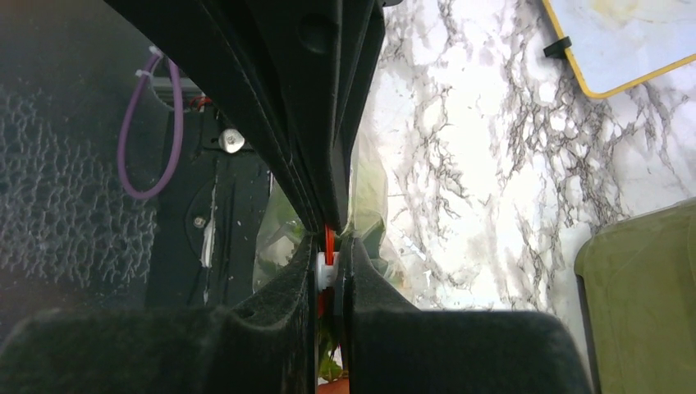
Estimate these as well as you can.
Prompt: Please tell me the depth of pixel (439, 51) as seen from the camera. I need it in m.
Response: About 0.47 meters.

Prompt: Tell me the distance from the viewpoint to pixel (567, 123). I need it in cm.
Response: About 46 centimeters.

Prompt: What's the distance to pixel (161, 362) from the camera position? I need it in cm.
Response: About 3 centimeters.

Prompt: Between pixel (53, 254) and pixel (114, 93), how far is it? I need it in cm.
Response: About 19 centimeters.

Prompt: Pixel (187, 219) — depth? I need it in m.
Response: About 0.39 meters.

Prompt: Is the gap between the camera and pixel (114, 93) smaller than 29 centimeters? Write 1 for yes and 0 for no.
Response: 0

